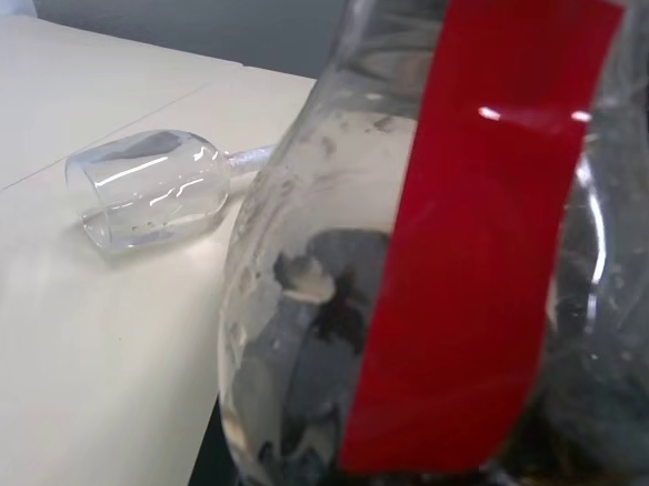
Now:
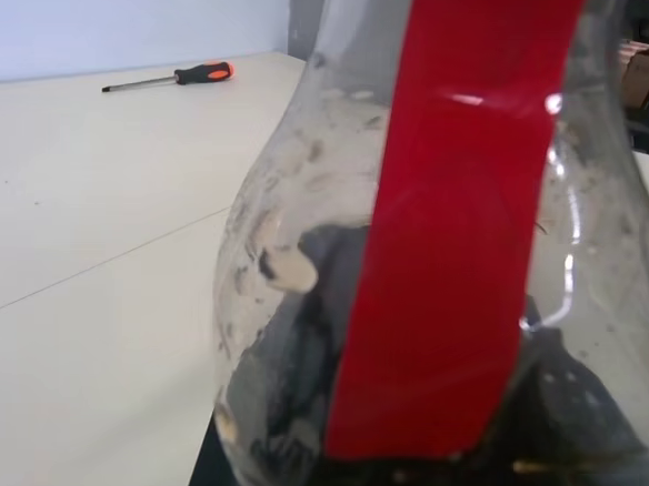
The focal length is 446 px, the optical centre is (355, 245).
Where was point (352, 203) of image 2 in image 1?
moved
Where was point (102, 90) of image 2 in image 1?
out of view
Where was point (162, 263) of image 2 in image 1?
out of view
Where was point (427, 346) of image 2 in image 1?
on the gripper
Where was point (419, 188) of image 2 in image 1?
moved
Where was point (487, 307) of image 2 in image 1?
on the gripper
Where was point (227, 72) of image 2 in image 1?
out of view
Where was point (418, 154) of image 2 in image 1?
moved
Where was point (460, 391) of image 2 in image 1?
on the gripper
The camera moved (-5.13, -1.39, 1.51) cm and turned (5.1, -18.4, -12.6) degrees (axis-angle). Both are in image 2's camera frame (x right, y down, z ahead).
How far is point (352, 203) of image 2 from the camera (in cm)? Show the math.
Match in image 1: it moved, so can't triangulate
Estimated depth ~ 9.5 cm
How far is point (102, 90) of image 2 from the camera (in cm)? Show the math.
Match in image 1: out of view, so can't triangulate
Estimated depth ~ 54.4 cm
